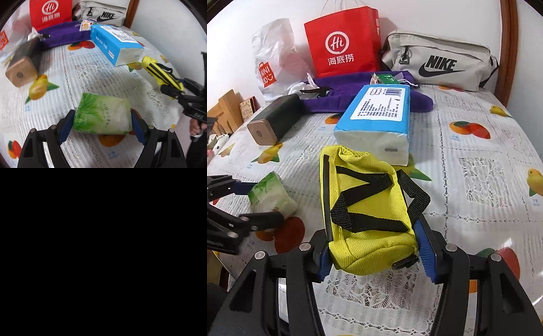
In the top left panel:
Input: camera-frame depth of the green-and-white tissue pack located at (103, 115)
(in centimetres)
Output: Approx. 9.6 centimetres.
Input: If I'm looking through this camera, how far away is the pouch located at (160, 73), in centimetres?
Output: Approx. 10.9 centimetres.
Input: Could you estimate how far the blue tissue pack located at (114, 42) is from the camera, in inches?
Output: Approx. 5.7 inches.
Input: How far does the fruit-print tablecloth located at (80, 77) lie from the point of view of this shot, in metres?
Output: Approx. 0.156 metres.
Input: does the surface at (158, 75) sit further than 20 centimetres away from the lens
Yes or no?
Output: No.
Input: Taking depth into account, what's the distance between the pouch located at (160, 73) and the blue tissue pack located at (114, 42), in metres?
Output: Approx. 0.111 metres.
